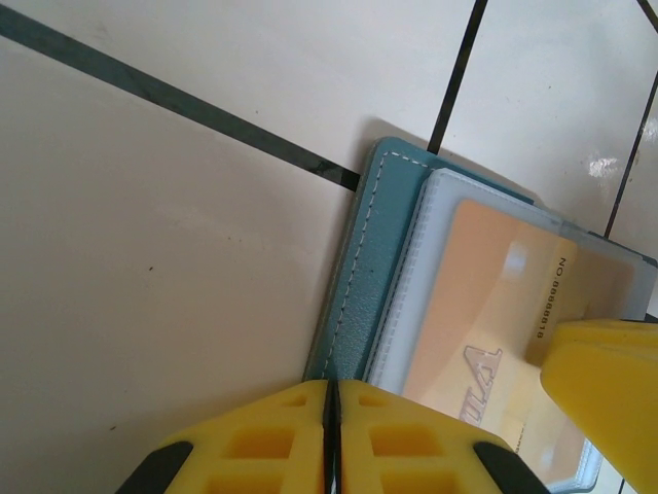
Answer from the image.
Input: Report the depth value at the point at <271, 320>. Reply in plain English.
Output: Somewhere near 8.5 cm.
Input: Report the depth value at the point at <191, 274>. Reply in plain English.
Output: Somewhere near 7.5 cm.
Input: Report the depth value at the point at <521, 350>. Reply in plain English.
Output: Somewhere near 12.1 cm.
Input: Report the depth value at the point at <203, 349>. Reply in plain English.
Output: Somewhere near 7.9 cm.
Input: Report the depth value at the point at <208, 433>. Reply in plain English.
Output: Somewhere near 6.6 cm.
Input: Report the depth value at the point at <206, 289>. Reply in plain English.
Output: Somewhere near 7.7 cm.
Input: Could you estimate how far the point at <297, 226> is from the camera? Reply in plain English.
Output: Looks like 8.5 cm.
